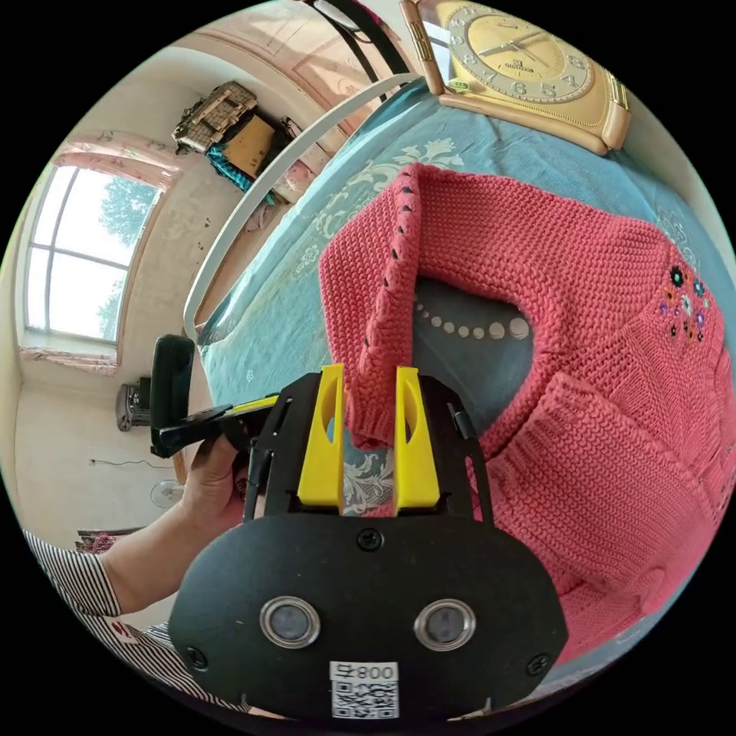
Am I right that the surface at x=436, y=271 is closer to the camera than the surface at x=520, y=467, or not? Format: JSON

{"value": false}

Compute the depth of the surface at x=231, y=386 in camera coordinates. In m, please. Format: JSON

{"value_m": 0.357}

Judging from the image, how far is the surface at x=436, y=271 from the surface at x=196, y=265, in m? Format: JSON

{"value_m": 2.707}

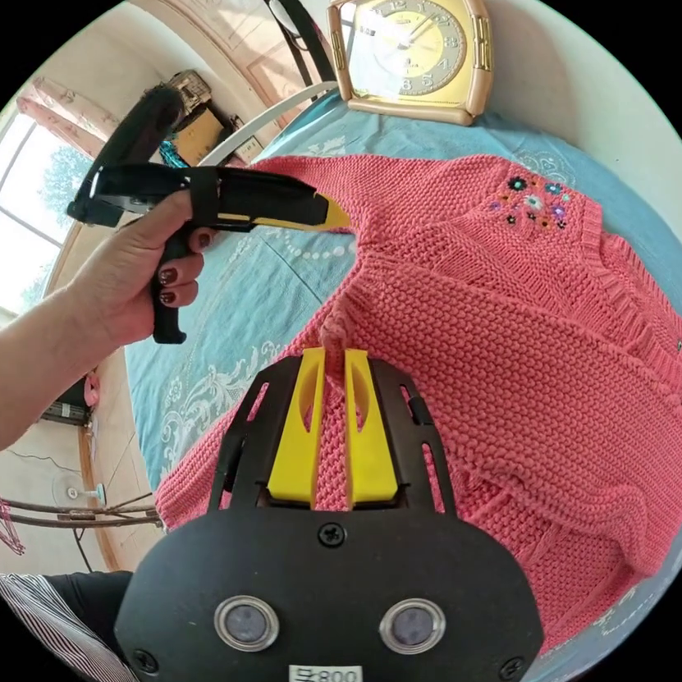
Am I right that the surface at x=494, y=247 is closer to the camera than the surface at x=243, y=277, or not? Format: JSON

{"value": true}

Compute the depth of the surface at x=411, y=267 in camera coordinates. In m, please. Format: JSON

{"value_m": 0.169}

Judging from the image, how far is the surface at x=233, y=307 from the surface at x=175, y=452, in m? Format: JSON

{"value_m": 0.210}

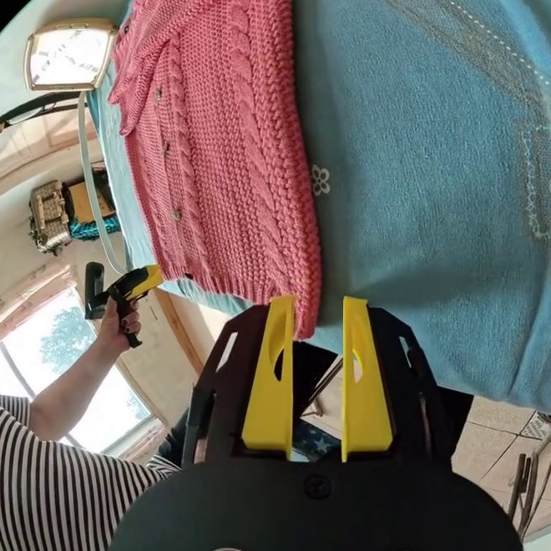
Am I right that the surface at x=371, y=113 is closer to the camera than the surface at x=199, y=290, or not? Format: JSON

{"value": true}

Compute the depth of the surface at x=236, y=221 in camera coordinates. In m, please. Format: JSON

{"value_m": 0.221}

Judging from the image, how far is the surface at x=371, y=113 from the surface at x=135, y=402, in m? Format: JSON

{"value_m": 3.992}

